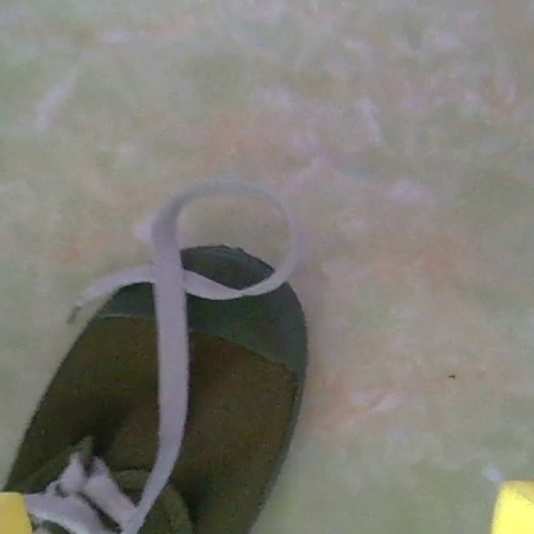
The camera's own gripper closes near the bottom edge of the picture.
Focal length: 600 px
- sideways offset the shoe vs gripper
Tell me briefly.
- Best guess: 35 mm left.
- At what distance from the camera does the shoe appear? Tell me briefly.
- Close to 213 mm.
